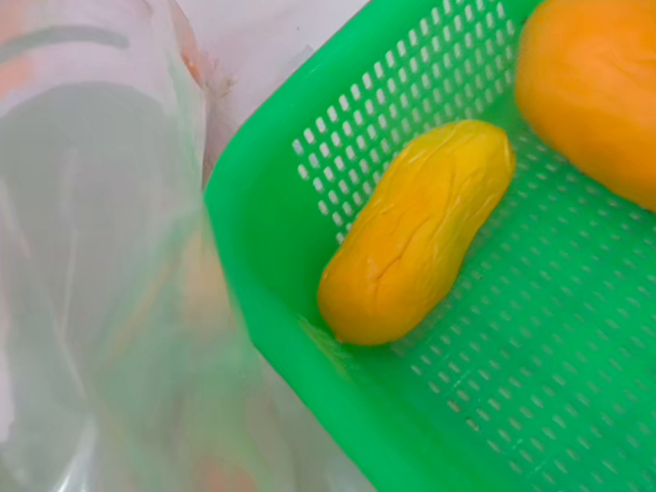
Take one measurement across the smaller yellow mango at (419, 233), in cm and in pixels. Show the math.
Real span ≈ 5.1 cm
Endpoints: (368, 202), (463, 261)
Apparent span = √((463 - 368)² + (261 - 202)²) = 112 px
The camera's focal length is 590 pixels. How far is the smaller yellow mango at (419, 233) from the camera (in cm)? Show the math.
Distance = focal length · real span / apparent span = 590 · 5.1 / 112 = 26.9 cm
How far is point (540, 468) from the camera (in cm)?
24.5
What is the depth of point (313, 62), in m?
0.268
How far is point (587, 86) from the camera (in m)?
0.248
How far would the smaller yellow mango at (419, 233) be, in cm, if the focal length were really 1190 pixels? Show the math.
Distance = focal length · real span / apparent span = 1190 · 5.1 / 112 = 54.2 cm
